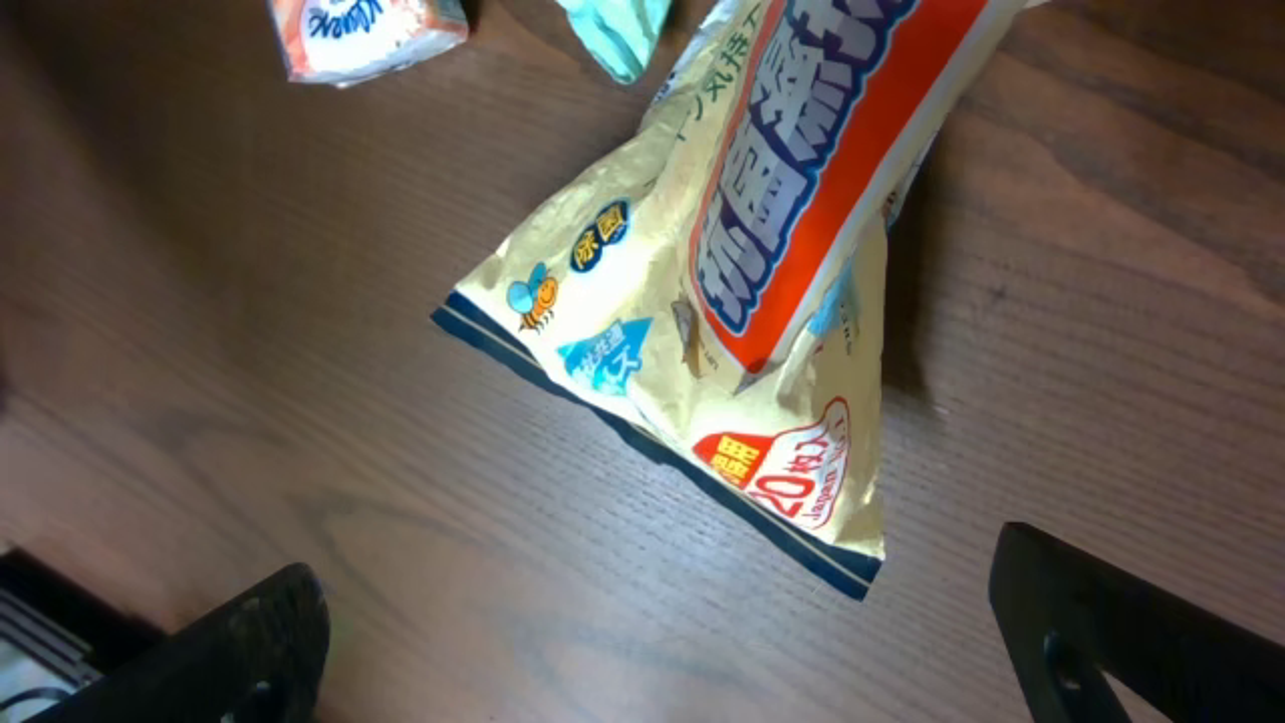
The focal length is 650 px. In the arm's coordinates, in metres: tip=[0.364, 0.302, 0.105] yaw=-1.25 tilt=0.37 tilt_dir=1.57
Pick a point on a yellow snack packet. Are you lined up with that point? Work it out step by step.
Yellow snack packet: pixel (675, 298)
Spot straight below the gripper: (710, 468)
Error right in the picture ≈ -0.011 m
Error up in the picture ≈ 0.032 m
Picture right, in the arm's axes = (cos(yaw), sin(yaw)) = (cos(-1.25), sin(-1.25)) = (0.315, -0.949)
Picture up, in the arm's axes = (-sin(yaw), cos(yaw)) = (0.949, 0.315)
Move = error right · picture right + error up · picture up = -0.011 · (0.315, -0.949) + 0.032 · (0.949, 0.315) = (0.027, 0.021) m
Target = tip + move = (0.364, 0.302) + (0.027, 0.021) = (0.391, 0.323) m
Length of the move = √(0.027² + 0.021²) = 0.034 m
Lined up (within 0.02 m)? 0.034 ≥ 0.02, so no
